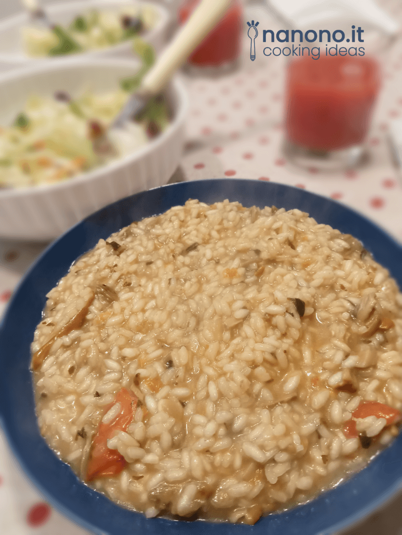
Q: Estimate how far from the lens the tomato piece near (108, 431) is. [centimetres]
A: 23.9 cm or so.
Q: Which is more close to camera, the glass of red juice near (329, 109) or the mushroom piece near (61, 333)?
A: Pretty sure it's the mushroom piece.
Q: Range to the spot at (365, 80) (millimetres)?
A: Approximately 375 mm.
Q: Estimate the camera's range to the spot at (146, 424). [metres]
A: About 0.238 m.
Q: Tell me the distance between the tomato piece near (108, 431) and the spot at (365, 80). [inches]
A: Estimated: 11.5 in.
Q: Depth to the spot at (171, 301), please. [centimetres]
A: The camera is 26.2 cm from the spot at (171, 301).
